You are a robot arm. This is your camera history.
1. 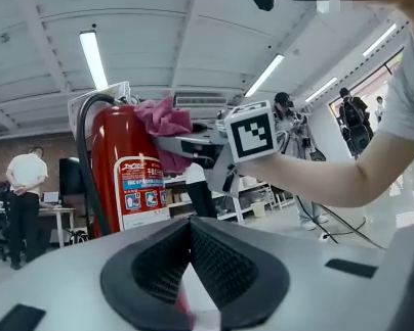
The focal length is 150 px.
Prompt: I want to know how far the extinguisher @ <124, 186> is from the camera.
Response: around 0.21 m

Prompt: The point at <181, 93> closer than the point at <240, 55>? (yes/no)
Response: no

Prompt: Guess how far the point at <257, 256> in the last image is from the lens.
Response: around 0.09 m

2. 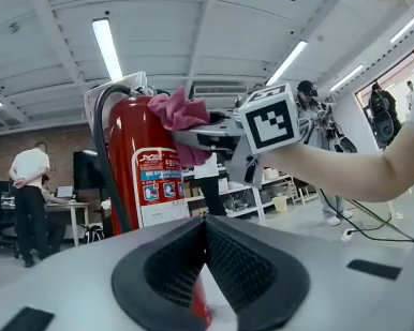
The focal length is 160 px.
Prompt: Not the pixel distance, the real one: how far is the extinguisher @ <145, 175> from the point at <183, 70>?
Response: around 3.14 m

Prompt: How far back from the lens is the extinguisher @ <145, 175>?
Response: around 0.23 m

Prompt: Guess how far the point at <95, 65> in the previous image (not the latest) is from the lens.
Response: around 1.50 m

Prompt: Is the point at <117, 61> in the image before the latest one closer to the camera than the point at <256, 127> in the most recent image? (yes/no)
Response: no

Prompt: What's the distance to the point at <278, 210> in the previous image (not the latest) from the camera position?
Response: around 3.17 m

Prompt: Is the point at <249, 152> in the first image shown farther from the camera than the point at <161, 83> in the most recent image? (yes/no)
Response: no

